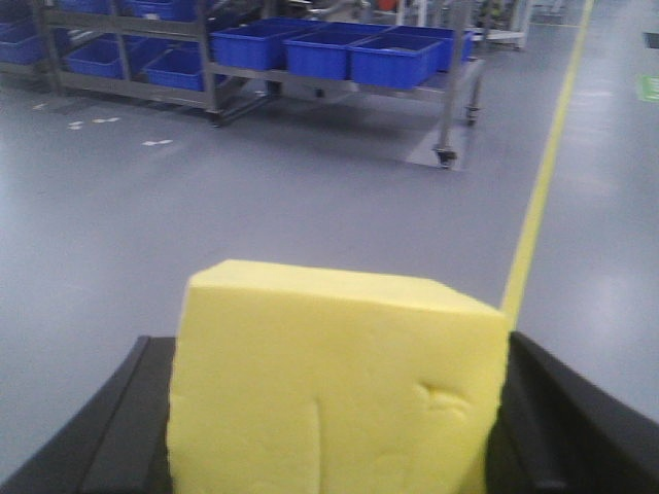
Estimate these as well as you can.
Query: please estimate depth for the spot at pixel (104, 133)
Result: In this image, the depth of the spot at pixel (104, 133) is roughly 3.08 metres.
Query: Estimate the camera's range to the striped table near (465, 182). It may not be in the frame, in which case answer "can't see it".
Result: can't see it
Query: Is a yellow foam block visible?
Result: Yes.
